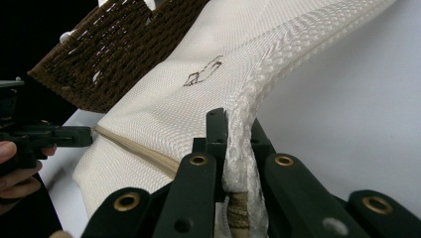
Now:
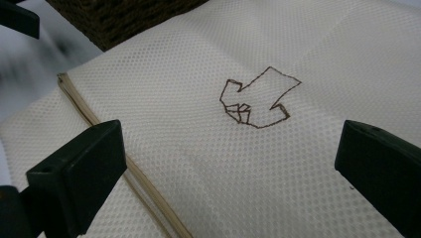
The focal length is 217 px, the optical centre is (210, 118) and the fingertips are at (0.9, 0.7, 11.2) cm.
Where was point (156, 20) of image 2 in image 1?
[140, 77]
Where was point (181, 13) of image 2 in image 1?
[156, 64]
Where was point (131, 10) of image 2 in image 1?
[121, 78]
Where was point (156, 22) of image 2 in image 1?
[140, 77]
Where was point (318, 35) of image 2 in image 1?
[252, 22]
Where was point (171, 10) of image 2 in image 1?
[148, 66]
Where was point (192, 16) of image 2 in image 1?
[164, 62]
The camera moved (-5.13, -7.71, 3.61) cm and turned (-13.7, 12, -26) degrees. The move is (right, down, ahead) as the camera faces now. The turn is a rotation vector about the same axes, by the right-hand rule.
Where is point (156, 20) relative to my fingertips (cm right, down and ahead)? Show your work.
Match in image 1: (140, 77)
Lens distortion: small
Corrected for the turn = (140, 77) rotated by (13.7, -12, 26) degrees = (121, -30)
Parallax in y = -30 - 20 = -50 px
Pixels from centre = -30 - 118 = -148 px
Depth = (focal length * move down - pixels from centre * move ahead) / parallax = (217 * (-7.71) - (-148) * 3.61) / (-50) = (-1673.07 - (-534.28)) / (-50) = -1138.79 / (-50) = 22.8 cm
Right of the camera ~ -5.7 cm
Down from the camera ~ -10.5 cm
From the fingertips = (right, down, depth) - fingertips = (-5.7, -10.5, 22.8) - (0.9, 0.7, 11.2) = (-6.6, -11.2, 11.6) cm
If I closed now, would that point be between the fingertips? no
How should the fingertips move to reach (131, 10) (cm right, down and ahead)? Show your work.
Match in image 1: (121, 78)
Lens distortion: small
Corrected for the turn = (121, 78) rotated by (13.7, -12, 26) degrees = (97, -42)
Parallax in y = -42 - 10 = -52 px
Pixels from centre = -42 - 118 = -160 px
Depth = (focal length * move down - pixels from centre * move ahead) / parallax = (217 * (-7.71) - (-160) * 3.61) / (-52) = (-1673.07 - (-577.6)) / (-52) = -1095.47 / (-52) = 21.1 cm
Right of the camera ~ -7.7 cm
Down from the camera ~ -10.7 cm
From the fingertips = (right, down, depth) - fingertips = (-7.7, -10.7, 21.1) - (0.9, 0.7, 11.2) = (-8.6, -11.4, 9.9) cm
If I closed now, would that point be between the fingertips? no
